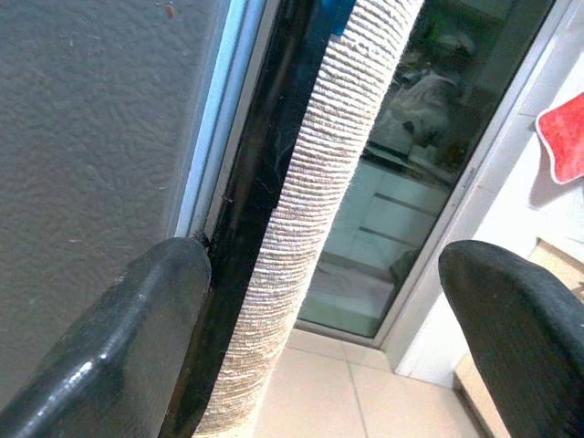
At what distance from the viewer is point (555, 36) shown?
962mm

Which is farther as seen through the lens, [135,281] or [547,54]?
[547,54]

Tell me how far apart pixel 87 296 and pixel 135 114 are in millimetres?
55

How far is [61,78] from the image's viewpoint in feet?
0.294

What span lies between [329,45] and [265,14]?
0.016m

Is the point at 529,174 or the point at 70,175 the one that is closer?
the point at 70,175

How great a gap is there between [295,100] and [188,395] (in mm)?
89

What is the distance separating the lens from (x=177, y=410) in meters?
0.111

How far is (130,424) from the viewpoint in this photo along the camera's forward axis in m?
0.061

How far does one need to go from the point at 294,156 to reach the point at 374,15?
0.037m

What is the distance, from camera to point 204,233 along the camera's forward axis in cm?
9.9

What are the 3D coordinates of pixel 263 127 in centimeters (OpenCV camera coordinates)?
(-0.7, -2.2, 8.9)

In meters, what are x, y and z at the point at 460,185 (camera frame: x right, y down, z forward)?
(0.496, -0.094, 1.100)

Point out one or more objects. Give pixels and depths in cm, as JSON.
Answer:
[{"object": "pale blue strip", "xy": [217, 138], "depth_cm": 9.4}]

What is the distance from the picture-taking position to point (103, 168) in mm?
98

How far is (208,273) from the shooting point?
0.097m

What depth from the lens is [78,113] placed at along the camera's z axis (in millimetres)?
92

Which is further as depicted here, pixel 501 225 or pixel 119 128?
pixel 501 225
